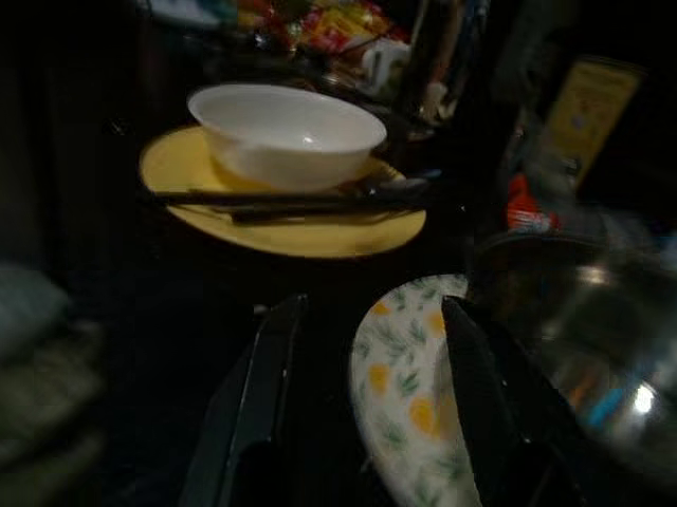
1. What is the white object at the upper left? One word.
Bowl
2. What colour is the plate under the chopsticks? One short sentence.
The plate is yellow.
3. Farther one, the point at (x=340, y=209) or the point at (x=142, y=343)?
point at (x=340, y=209)
4. Please tell me the depth of the point at (x=351, y=288) as seen from the camera. Measure in mm.
244
5. camera to the patterned plate at pixel (x=407, y=395) distance pls
Measure in mm.
181
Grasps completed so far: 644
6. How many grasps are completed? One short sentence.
So far, 644 grasps have been completed.
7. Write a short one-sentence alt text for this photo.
Dishes sit on a dark table in front of a robot gripper.
